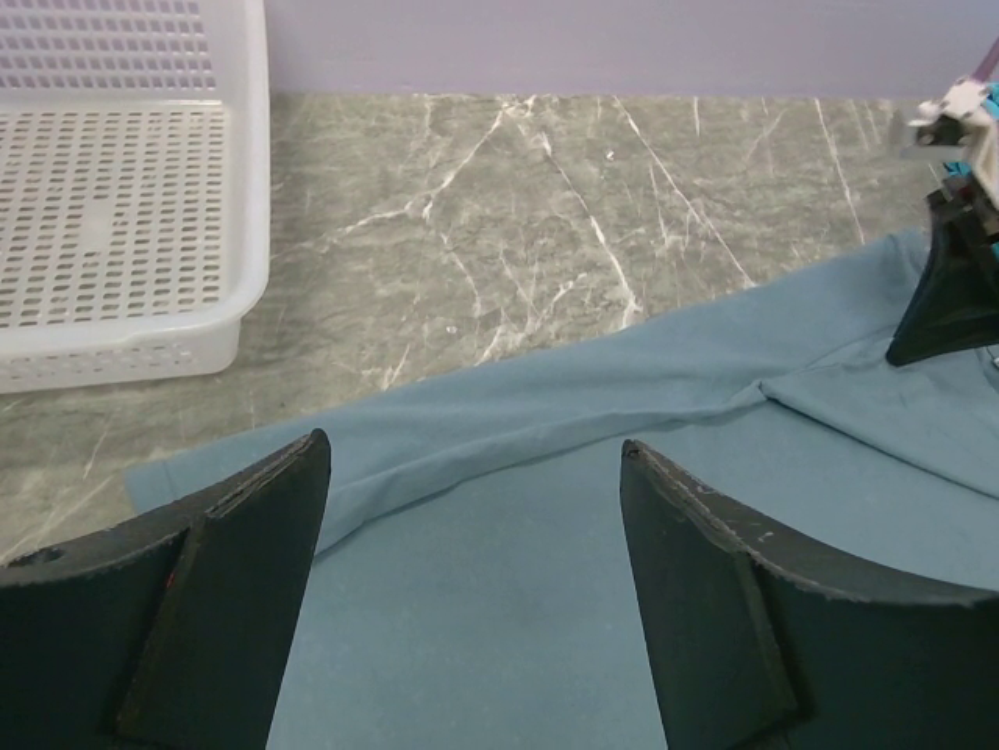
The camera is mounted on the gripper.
How far away along the pointing direction is the cloth located at (473, 621) from the gripper fingertips?
1. 5.9 centimeters 2. 3.2 centimeters
=> 2.
